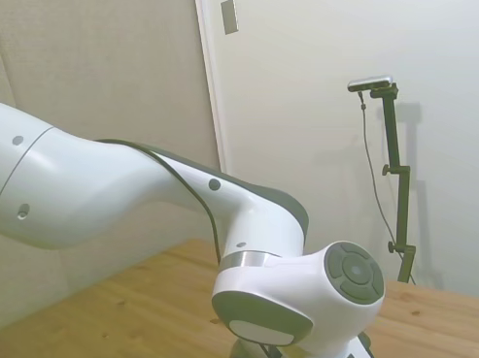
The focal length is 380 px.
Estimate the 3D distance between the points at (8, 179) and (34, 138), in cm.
4.1
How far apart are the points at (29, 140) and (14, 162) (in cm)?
2.4
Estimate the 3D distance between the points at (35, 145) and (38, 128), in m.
0.020
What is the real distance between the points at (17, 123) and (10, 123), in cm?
0.6
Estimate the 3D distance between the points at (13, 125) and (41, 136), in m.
0.022
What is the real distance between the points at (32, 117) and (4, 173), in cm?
6.4
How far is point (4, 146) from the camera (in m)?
0.305
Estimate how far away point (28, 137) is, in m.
0.318
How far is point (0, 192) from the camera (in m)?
0.303
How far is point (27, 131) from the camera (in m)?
0.321
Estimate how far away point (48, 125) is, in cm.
34.4
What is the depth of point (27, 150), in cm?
31.2
